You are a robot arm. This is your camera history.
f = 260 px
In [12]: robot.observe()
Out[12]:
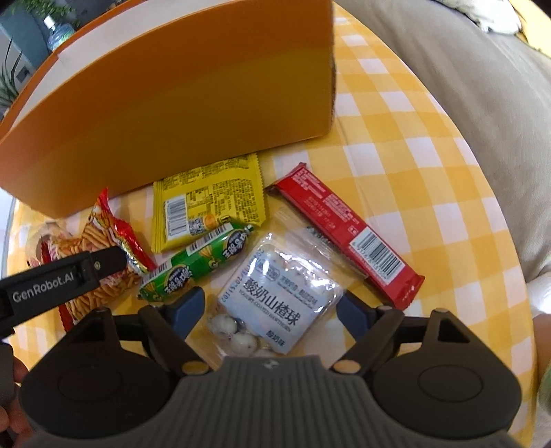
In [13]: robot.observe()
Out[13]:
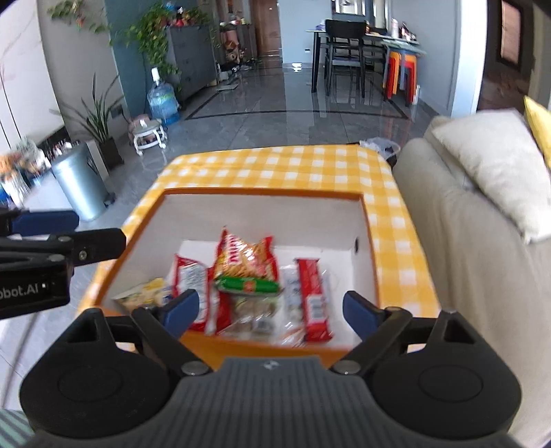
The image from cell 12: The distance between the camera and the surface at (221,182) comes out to 182 millimetres.
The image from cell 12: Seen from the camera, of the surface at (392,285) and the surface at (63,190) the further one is the surface at (63,190).
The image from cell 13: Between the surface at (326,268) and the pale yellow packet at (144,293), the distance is 258 millimetres.
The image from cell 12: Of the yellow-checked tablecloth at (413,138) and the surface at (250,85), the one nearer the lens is the surface at (250,85).
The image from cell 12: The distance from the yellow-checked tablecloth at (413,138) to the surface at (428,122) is 31 millimetres.
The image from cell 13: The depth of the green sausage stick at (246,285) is 332 millimetres.
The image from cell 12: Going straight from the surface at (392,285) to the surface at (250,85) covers 145 millimetres.
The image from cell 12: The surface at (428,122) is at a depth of 191 millimetres.
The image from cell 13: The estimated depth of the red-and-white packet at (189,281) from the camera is 316 millimetres.
